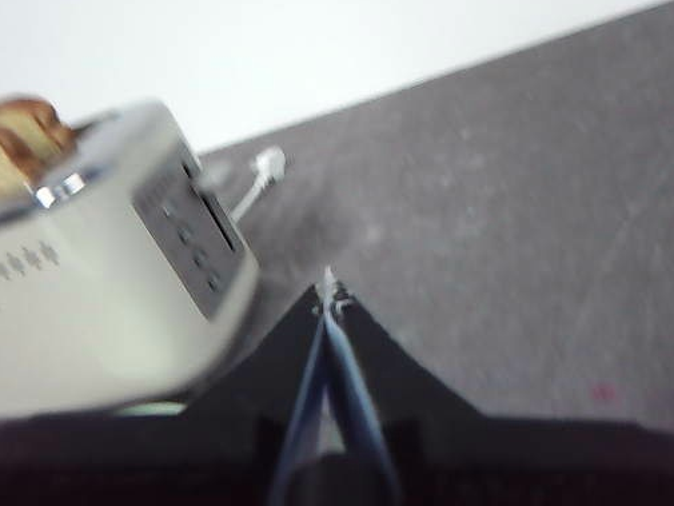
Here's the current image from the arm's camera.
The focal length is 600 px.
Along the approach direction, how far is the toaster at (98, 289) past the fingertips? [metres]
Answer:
0.215 m
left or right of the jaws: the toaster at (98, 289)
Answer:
left
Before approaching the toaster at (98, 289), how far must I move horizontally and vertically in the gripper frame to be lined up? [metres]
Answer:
left by 0.143 m; down by 0.127 m
